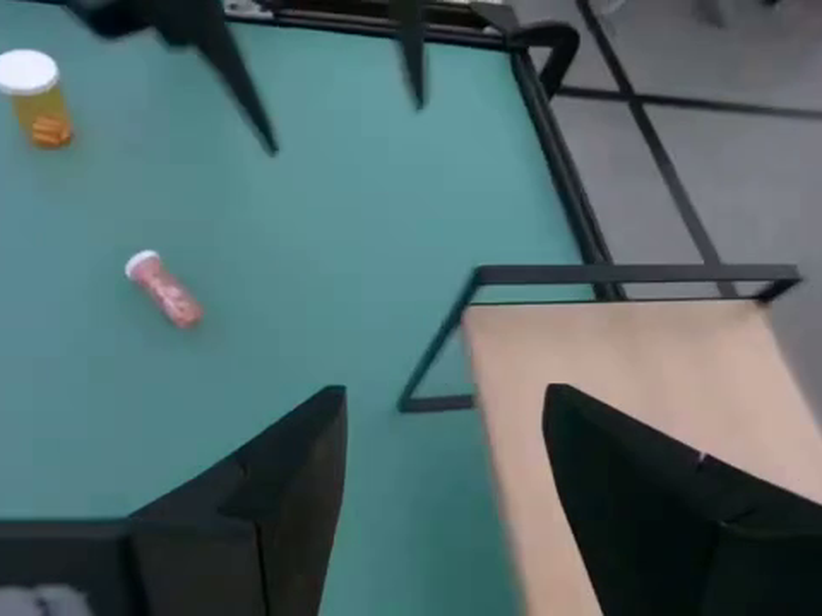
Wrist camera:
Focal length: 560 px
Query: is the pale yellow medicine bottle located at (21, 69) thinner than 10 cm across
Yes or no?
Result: yes
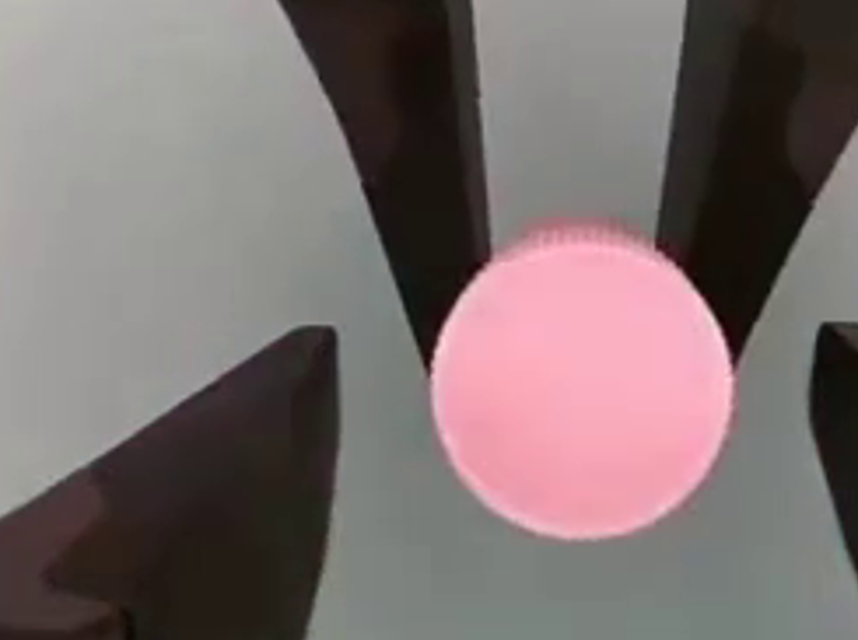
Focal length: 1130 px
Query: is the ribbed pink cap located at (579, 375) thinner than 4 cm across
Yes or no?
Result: yes
